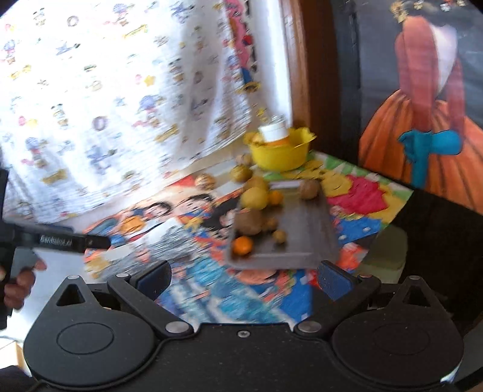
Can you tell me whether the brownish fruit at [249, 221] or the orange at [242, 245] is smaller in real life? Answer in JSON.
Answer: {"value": "orange"}
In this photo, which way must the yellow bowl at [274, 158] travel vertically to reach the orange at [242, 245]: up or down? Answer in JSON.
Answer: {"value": "down"}
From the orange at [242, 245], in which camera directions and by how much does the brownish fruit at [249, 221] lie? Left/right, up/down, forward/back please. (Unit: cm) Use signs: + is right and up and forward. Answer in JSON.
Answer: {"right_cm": 1.3, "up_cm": 4.3, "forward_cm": 2.4}
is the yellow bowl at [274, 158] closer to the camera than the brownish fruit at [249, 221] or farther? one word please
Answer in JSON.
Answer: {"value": "farther"}
